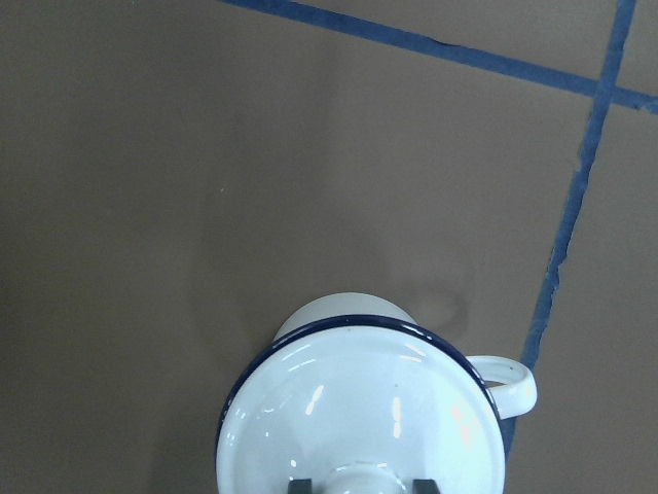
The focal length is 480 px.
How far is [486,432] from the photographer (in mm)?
178

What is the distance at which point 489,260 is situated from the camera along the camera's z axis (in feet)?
0.901

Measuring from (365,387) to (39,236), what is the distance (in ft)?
0.704

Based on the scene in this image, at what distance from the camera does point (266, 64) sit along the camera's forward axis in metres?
0.267

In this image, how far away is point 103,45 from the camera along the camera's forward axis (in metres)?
0.268

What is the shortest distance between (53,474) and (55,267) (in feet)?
0.406

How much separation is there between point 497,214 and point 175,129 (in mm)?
189

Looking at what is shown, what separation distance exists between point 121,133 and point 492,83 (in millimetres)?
211

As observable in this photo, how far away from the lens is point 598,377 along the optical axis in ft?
0.918

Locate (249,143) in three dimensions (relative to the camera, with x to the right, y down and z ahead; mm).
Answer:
(-45, -60, 270)

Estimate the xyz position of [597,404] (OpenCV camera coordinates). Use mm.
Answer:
(159, 92, 281)

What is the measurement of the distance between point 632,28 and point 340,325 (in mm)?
241

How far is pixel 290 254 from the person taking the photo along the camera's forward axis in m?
0.275

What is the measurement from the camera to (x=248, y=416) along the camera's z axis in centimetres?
17.5

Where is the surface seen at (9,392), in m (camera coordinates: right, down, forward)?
(-0.187, 0.084, 0.278)

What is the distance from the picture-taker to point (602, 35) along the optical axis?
10.45 inches

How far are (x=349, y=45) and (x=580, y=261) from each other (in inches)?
7.10

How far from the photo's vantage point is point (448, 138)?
0.270 meters
